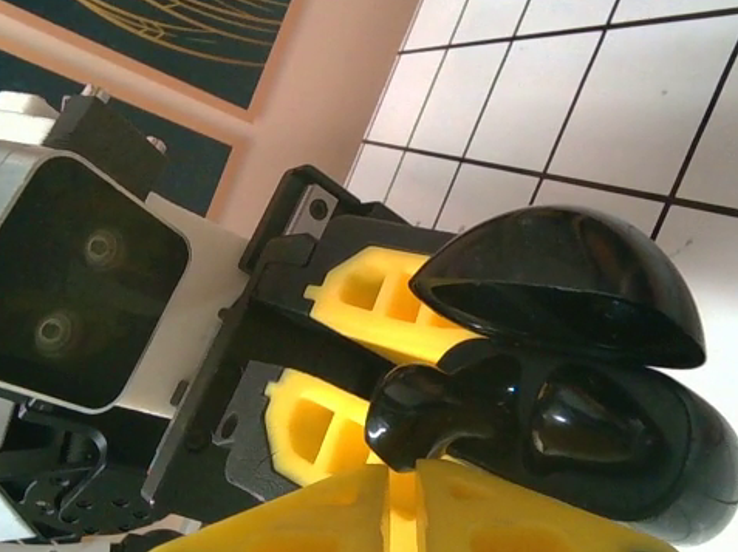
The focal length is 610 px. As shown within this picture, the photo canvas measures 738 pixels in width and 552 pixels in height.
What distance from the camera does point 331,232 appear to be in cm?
14.3

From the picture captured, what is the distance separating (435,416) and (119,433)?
0.187 m

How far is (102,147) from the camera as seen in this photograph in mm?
127

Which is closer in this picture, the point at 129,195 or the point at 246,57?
the point at 129,195

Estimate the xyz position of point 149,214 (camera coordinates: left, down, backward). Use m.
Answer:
(0.045, -0.013, -0.126)

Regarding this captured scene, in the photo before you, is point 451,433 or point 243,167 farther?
point 243,167

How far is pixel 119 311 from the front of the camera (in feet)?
0.409

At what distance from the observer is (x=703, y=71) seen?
302 mm

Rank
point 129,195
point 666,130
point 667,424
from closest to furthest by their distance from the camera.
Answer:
point 667,424
point 129,195
point 666,130

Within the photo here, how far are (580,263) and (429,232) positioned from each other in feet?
0.182

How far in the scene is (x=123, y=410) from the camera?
0.236 meters

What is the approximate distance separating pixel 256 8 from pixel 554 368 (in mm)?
659

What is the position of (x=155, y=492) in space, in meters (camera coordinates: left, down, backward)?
(0.047, 0.048, -0.138)

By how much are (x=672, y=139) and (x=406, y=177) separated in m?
0.268

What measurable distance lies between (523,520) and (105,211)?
9.2 centimetres

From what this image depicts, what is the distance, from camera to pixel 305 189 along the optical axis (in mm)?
173

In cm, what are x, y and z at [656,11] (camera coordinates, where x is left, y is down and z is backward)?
(-16.6, -15.2, -34.2)

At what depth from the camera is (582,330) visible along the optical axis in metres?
0.084

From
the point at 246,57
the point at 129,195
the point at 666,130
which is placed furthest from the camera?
the point at 246,57

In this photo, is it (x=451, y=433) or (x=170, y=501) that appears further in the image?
(x=170, y=501)

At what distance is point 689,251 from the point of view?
0.280 metres

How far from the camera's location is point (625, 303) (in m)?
0.073

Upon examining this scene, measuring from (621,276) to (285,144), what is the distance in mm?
654
